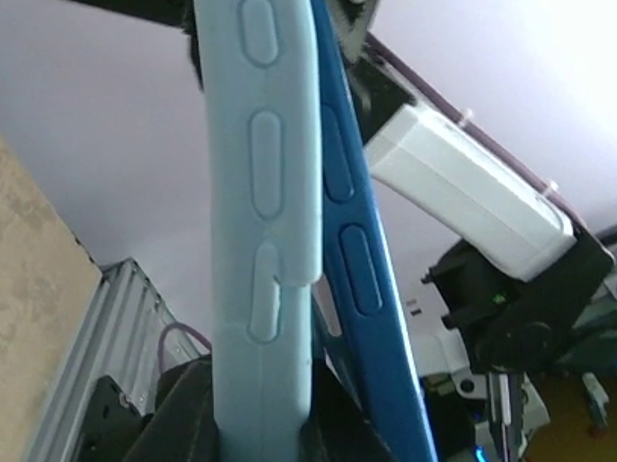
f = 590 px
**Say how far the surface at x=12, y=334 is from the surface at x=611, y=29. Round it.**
Approximately 73 cm

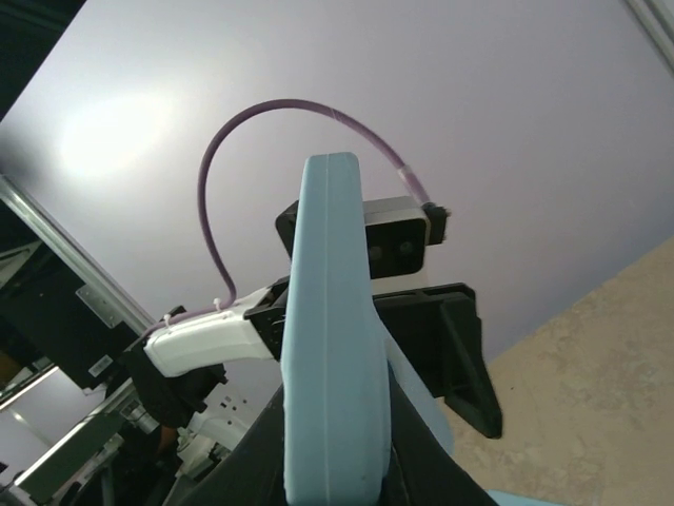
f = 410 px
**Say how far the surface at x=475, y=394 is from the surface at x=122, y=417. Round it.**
Approximately 95 cm

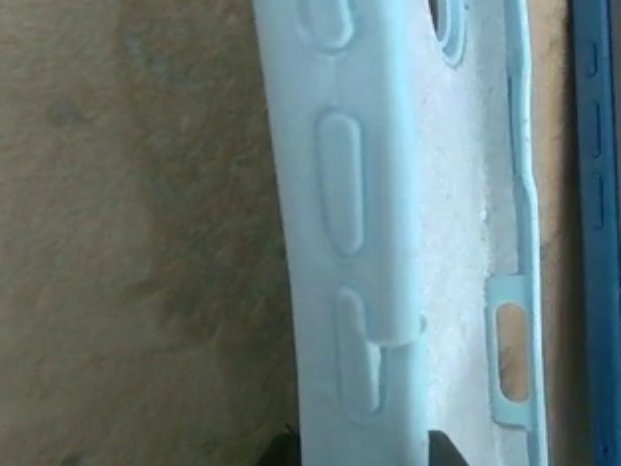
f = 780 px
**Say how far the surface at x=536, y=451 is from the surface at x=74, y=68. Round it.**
Approximately 10 cm

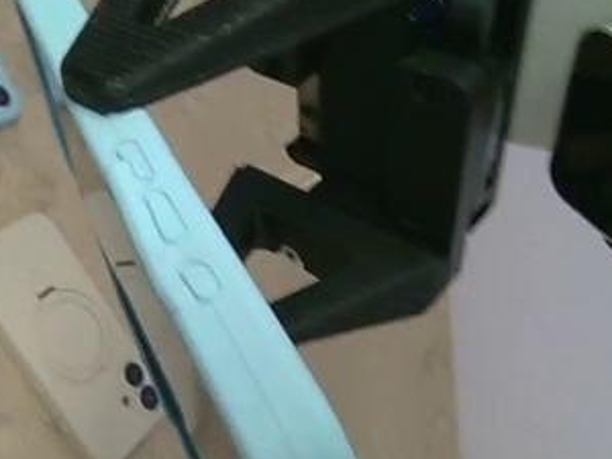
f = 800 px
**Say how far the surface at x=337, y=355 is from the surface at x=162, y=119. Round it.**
Approximately 24 cm

